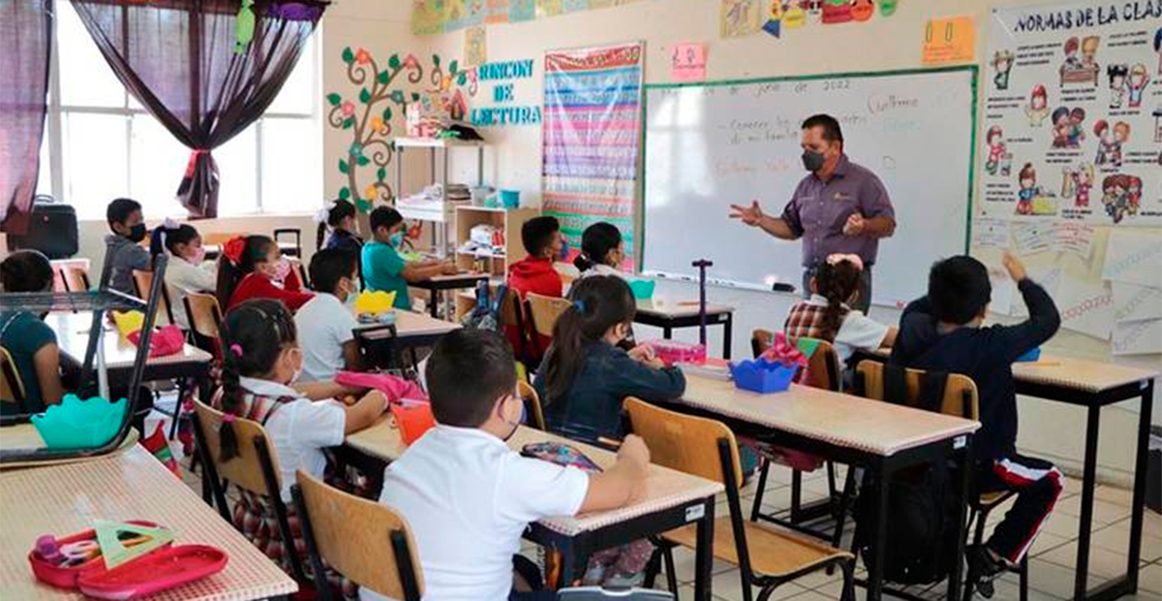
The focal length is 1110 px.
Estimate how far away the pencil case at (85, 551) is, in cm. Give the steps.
Edge pixels: (31, 569), (171, 535)
Physical size ≈ 20.8 cm
Size in the image = √((171 - 31)² + (569 - 535)²) = 144 px
Depth = focal length × physical size / size in the image = 1110 × 20.8 / 144 = 160.3 cm
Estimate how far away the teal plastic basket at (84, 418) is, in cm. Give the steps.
Edge pixels: (30, 419), (124, 419)
Physical size ≈ 20.1 cm
Size in the image = 124 - 30 = 94 px
Depth = focal length × physical size / size in the image = 1110 × 20.1 / 94 = 237.4 cm
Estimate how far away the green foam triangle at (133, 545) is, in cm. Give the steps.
Edge pixels: (96, 539), (174, 539)
Physical size ≈ 11.7 cm
Size in the image = 174 - 96 = 78 px
Depth = focal length × physical size / size in the image = 1110 × 11.7 / 78 = 166.5 cm
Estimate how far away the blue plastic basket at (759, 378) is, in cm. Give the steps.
Edge pixels: (729, 368), (793, 381)
Physical size ≈ 19.5 cm
Size in the image = √((793 - 729)² + (381 - 368)²) = 65 px
Depth = focal length × physical size / size in the image = 1110 × 19.5 / 65 = 333.0 cm
